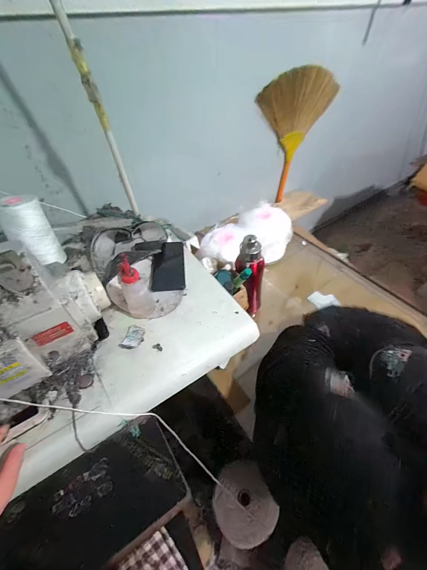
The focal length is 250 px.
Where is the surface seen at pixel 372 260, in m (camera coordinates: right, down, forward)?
(1.016, -0.154, 1.592)

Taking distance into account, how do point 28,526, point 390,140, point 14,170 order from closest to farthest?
1. point 28,526
2. point 14,170
3. point 390,140

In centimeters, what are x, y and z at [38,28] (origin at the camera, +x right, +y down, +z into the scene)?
(-39.4, -57.7, 56.1)

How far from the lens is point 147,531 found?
1.109 feet

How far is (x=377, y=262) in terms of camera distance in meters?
1.58

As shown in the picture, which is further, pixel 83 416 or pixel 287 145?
pixel 287 145

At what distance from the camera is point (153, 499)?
35.7 centimetres

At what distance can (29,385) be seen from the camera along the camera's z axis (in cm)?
40.8

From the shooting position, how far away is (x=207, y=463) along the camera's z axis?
72.5 centimetres

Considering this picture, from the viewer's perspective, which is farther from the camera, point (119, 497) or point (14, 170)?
point (14, 170)

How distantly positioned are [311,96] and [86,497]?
1411 millimetres

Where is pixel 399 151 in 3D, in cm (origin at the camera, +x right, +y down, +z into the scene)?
(129.1, -92.8, 173.1)

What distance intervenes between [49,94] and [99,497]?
2.880ft

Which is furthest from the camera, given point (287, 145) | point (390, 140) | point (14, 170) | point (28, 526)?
point (390, 140)

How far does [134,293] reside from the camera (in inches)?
18.56

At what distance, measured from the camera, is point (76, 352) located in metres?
0.45

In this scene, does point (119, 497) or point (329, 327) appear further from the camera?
point (329, 327)

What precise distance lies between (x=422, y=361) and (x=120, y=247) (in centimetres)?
71.9

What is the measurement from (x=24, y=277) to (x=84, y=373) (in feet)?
0.64

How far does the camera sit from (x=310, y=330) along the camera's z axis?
64.6 centimetres

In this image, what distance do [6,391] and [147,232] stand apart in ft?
1.57

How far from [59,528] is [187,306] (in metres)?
0.38

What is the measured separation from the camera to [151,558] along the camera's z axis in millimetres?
410
